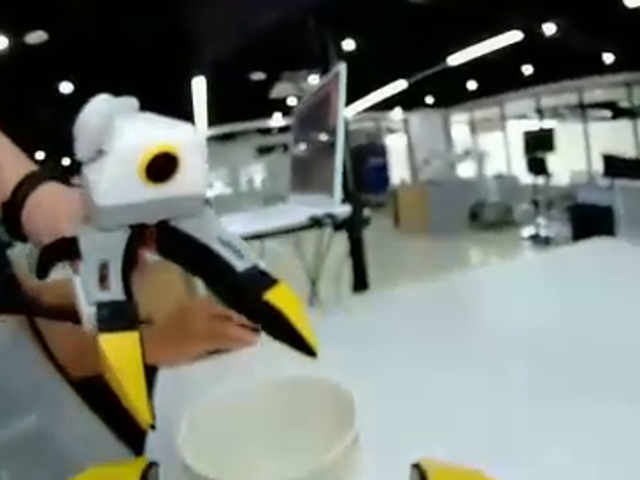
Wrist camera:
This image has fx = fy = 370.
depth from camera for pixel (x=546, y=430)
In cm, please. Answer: About 23.5 cm from the camera.
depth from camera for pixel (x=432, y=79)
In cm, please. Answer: About 526.4 cm from the camera.
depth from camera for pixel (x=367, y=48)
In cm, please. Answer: About 432.8 cm from the camera.
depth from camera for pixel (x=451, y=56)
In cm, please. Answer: About 452.9 cm from the camera.
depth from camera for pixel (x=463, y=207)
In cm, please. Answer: About 496.6 cm from the camera.
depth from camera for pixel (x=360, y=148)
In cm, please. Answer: About 557.1 cm from the camera.
